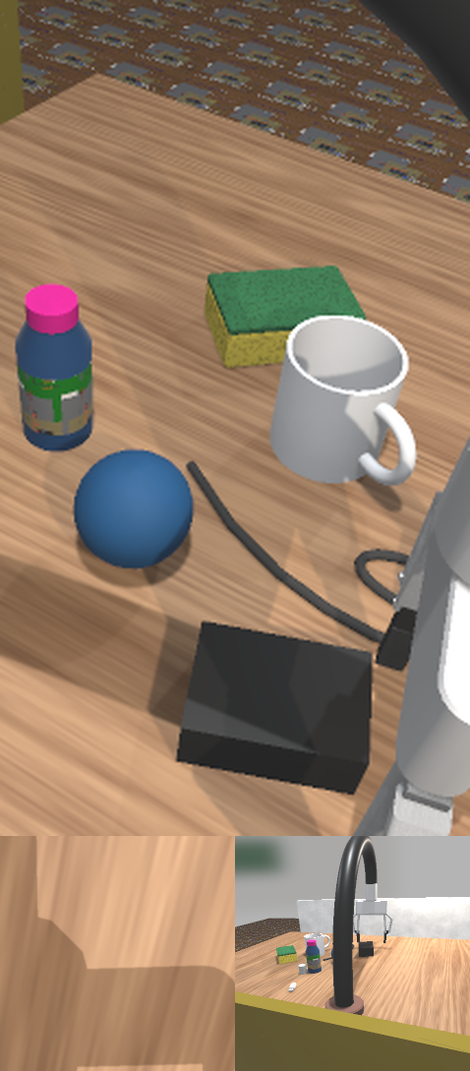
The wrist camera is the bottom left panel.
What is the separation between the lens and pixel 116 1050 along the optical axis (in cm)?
16.3

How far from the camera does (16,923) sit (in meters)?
0.149

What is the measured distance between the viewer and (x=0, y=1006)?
155mm

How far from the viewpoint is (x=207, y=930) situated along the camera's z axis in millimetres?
157

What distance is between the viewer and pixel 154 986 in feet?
0.523

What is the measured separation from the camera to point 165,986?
0.160 metres

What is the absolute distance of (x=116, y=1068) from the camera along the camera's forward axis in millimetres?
165
